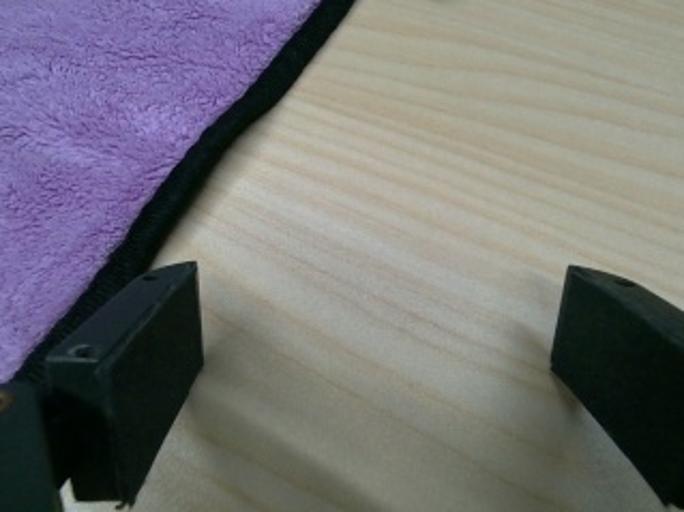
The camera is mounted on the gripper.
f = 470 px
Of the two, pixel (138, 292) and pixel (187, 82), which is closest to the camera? pixel (138, 292)
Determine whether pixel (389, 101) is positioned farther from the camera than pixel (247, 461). yes
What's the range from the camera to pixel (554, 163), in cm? 13.0
